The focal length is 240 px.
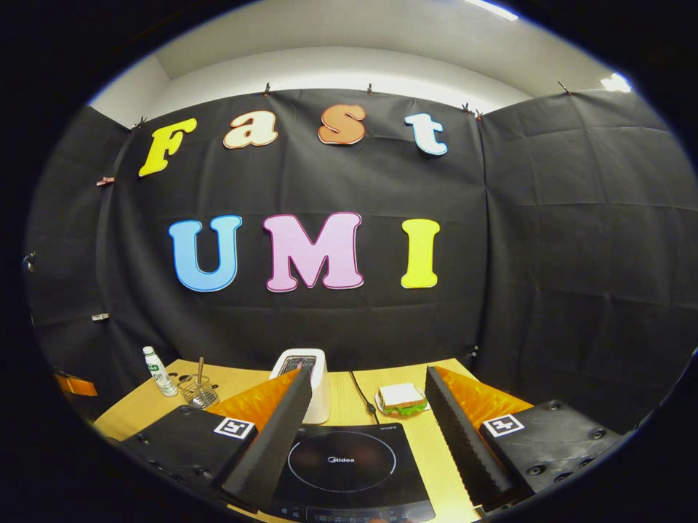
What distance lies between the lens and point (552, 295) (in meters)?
0.644

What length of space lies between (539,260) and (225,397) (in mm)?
1285

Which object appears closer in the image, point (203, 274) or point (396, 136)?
point (203, 274)

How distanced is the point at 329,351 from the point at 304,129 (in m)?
1.057

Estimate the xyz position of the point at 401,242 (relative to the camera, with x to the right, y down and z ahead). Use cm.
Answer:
(20.8, -8.7, 91.2)

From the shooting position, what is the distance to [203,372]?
2.258ft

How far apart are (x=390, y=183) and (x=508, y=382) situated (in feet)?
3.838

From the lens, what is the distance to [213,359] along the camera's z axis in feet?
2.631

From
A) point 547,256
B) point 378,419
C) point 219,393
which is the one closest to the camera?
point 378,419

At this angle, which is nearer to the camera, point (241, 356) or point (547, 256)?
point (547, 256)

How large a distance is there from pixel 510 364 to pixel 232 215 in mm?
1386

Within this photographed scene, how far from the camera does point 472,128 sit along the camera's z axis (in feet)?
3.189

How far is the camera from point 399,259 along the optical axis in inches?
35.88

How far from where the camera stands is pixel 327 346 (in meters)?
0.879

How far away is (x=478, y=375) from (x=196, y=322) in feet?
4.445

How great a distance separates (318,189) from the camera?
33.99 inches

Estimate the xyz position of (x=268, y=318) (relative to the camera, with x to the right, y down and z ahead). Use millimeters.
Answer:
(-313, 246, 845)

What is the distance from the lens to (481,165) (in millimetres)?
976

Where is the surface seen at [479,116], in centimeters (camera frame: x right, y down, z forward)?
(72.4, -96.7, 93.9)

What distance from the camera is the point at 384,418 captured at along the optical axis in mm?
474

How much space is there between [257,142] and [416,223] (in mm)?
782

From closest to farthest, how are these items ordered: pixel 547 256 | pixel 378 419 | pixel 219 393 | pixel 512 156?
pixel 378 419 < pixel 219 393 < pixel 547 256 < pixel 512 156
